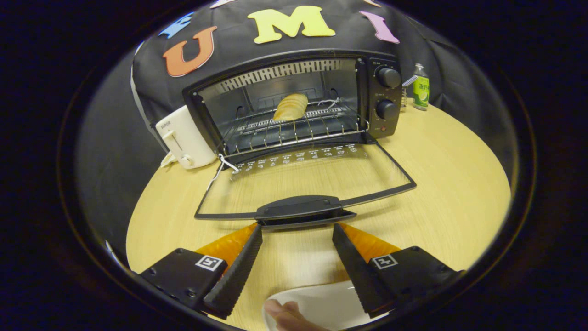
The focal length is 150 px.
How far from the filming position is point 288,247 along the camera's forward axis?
0.14 meters

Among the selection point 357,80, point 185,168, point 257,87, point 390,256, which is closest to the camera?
point 390,256

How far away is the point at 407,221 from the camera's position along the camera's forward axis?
0.13 meters

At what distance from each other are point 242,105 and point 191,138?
16.9 cm

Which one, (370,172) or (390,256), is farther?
(370,172)

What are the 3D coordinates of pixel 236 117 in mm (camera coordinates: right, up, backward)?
(-134, 135, -293)

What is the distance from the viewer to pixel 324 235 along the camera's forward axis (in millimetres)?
149

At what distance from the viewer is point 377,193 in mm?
133

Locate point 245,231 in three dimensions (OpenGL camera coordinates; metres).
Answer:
(-0.049, -0.064, -0.125)

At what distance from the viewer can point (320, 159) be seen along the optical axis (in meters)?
0.24

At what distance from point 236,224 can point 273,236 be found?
0.179 ft

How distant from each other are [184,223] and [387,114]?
379 millimetres

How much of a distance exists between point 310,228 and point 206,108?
23.9 centimetres

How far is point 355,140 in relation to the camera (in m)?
0.22

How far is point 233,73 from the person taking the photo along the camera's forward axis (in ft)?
0.45

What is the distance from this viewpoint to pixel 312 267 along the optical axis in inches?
4.76

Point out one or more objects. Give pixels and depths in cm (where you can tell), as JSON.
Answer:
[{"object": "white plate", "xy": [321, 305]}, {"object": "white pop-up toaster", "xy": [186, 138], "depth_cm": 22.9}, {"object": "wire rack", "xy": [294, 131]}, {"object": "small green-labelled bottle", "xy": [420, 87]}, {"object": "pale bread roll", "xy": [291, 107]}, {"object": "white string", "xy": [229, 164]}]

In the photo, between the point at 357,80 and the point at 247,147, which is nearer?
the point at 357,80
